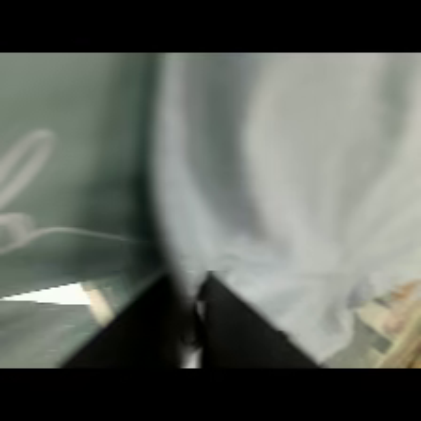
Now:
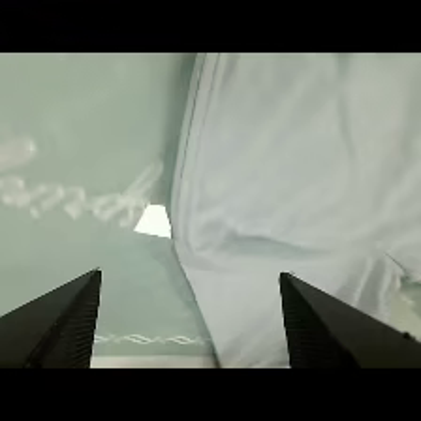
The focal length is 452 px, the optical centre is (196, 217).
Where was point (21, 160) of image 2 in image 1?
out of view
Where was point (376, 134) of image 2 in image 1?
[334, 124]
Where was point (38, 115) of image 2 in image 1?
out of view
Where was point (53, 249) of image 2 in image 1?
out of view
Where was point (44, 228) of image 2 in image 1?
out of view
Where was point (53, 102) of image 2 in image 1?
out of view
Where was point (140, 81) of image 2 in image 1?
out of view
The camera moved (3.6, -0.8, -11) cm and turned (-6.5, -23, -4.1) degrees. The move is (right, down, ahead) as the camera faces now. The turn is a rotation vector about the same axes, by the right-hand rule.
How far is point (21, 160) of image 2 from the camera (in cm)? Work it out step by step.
In image 1: out of view, so can't triangulate
Estimated depth ~ 21.4 cm
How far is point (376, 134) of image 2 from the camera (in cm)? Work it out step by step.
In image 1: (334, 124)
Lens distortion: small
Corrected for the turn = (334, 124) rotated by (6.5, 23, 4.1) degrees = (597, 58)
Parallax in x = 597 - 376 = 221 px
Pixels from centre = 597 - 196 = 401 px
Depth = (focal length * move right - pixels from centre * move ahead) / parallax = (452 * 3.6 - 401 * (-11)) / 221 = (1627.2 - (-4411)) / 221 = 6038.2 / 221 = 27.3 cm
